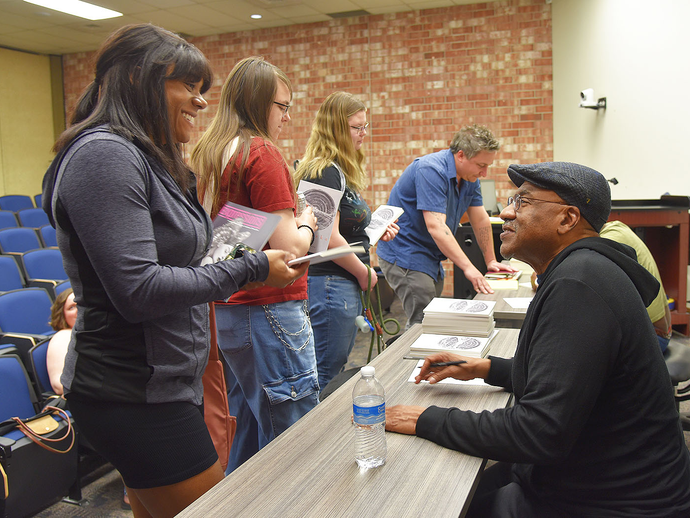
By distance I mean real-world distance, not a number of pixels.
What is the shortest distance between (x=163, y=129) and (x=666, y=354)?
2.46m

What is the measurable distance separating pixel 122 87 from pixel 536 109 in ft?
20.4

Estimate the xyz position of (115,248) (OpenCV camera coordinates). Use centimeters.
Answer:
(-42, -2, 101)

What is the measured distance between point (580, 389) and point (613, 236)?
148cm

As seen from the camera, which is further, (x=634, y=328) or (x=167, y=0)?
(x=167, y=0)

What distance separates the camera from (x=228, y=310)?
166 centimetres

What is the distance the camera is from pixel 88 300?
1074 millimetres

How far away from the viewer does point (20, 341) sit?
9.99 feet

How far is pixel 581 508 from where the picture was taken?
110 centimetres

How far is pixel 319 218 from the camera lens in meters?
1.97

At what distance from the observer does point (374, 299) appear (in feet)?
18.2

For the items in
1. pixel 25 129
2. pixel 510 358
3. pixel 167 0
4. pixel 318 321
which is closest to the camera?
pixel 510 358

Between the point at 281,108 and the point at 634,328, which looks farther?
the point at 281,108

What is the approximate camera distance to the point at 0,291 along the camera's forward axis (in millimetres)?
4413

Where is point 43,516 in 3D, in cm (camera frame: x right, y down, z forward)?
(-127, 108, 233)

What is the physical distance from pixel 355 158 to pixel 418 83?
15.9 feet

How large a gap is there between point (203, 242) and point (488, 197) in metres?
5.37

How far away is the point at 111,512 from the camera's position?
7.68 ft

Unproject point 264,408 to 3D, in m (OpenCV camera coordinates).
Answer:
(-0.24, 0.45, 1.66)

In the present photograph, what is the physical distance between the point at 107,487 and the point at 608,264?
2.43 m

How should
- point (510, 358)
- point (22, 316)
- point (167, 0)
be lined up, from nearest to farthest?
point (510, 358), point (22, 316), point (167, 0)

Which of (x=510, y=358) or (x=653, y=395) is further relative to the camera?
(x=510, y=358)

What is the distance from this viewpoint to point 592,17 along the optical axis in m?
5.62
